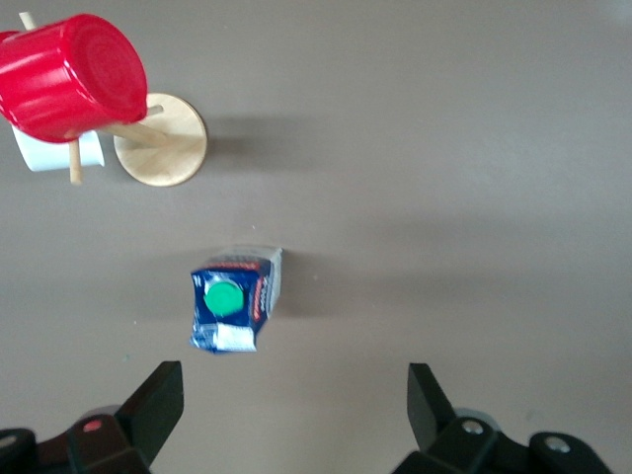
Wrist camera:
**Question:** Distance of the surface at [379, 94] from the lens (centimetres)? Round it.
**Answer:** Roughly 53 centimetres from the viewpoint.

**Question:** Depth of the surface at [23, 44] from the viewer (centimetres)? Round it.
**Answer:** It's about 23 centimetres away.

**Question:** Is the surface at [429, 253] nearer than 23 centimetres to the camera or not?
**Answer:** No.

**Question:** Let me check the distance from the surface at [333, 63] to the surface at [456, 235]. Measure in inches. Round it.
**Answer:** ~12 inches

